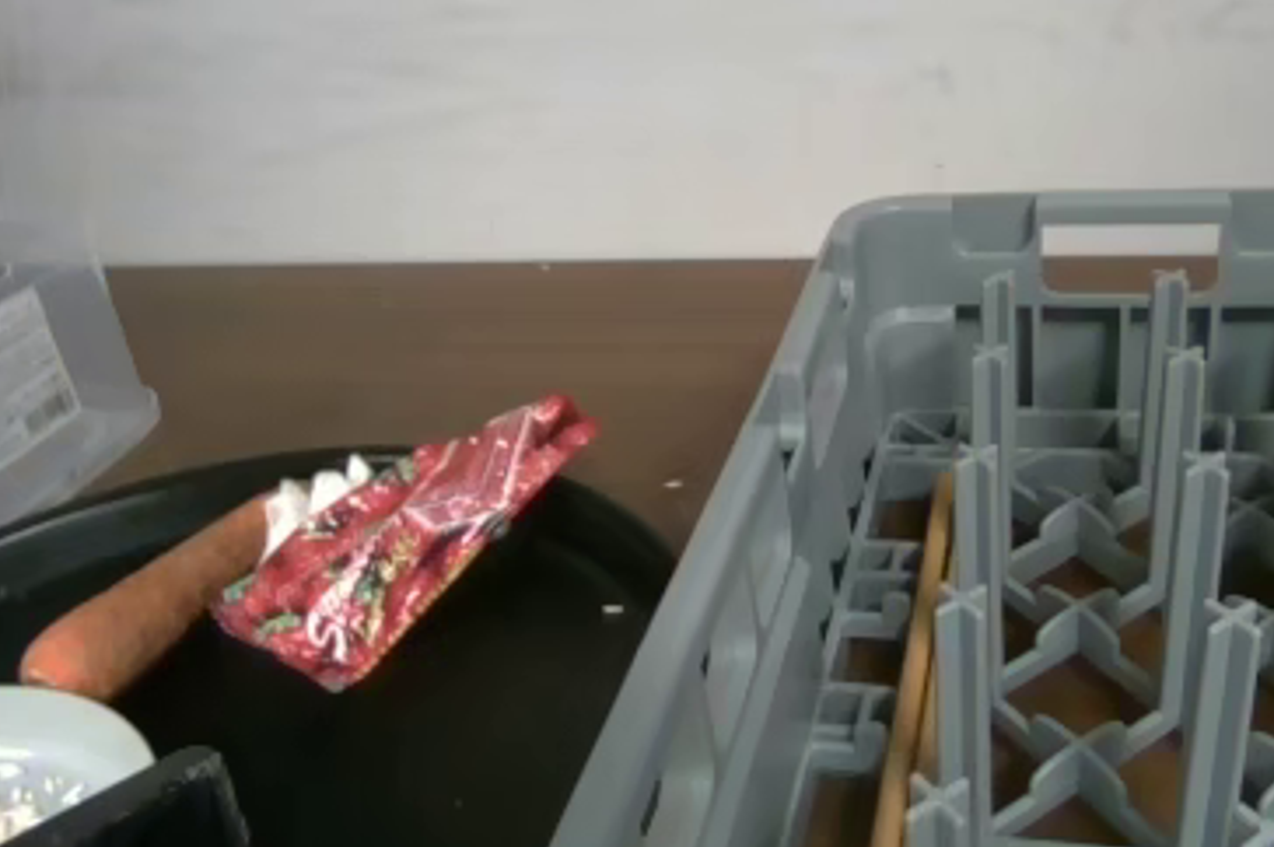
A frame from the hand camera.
Someone told to hand over the right one of the red snack wrapper and the carrot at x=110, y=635, as seen in this photo, gives the red snack wrapper. Was that wrong? Format: JSON
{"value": "no"}
Which is horizontally closer to the image's left edge, the carrot or the red snack wrapper? Format: JSON
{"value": "the carrot"}
